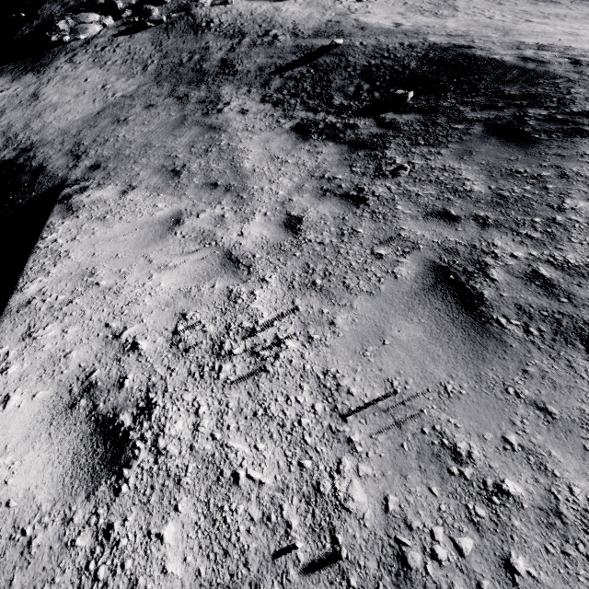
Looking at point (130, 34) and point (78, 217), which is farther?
point (130, 34)

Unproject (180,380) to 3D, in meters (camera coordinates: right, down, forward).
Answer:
(-0.92, 0.70, 2.39)

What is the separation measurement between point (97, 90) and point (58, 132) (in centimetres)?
340

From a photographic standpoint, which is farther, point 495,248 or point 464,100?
point 464,100

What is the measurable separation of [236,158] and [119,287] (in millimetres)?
4078

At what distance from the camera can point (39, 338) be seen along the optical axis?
2.80 metres

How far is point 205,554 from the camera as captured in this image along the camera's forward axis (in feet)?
5.17

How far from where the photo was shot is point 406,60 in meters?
9.23

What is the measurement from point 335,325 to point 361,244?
1333 mm

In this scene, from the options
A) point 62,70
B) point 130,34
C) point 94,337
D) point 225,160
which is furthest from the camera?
point 130,34

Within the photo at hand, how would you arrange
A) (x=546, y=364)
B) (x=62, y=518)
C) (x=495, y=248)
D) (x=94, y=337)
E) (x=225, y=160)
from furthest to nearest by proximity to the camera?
1. (x=225, y=160)
2. (x=495, y=248)
3. (x=94, y=337)
4. (x=546, y=364)
5. (x=62, y=518)

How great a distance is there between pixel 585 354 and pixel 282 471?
91.5 inches

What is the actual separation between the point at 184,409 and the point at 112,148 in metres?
8.84

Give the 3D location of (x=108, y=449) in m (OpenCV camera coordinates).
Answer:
(-1.26, 1.05, 2.00)

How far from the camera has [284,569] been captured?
1525mm

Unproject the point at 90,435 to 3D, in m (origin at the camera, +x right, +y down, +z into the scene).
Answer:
(-1.43, 0.99, 2.07)

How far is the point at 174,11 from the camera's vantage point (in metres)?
16.0

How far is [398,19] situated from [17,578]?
18984 millimetres

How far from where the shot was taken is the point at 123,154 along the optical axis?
777 centimetres

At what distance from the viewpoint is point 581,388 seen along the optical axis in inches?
78.3

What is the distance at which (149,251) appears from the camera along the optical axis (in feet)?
13.1

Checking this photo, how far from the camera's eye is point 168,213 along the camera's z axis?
16.5 ft

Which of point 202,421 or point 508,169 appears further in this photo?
point 508,169
